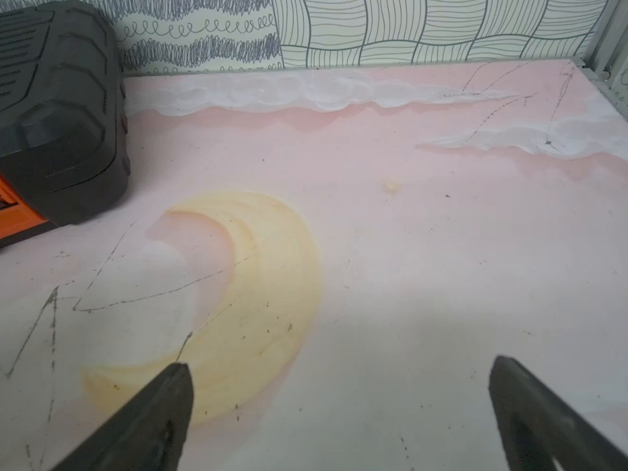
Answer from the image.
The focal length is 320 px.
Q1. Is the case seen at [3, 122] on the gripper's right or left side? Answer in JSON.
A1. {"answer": "left"}

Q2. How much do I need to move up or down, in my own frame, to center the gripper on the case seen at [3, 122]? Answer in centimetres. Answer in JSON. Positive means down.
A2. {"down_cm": -3.6}

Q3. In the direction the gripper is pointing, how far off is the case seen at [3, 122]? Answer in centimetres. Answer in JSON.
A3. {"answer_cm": 13.3}

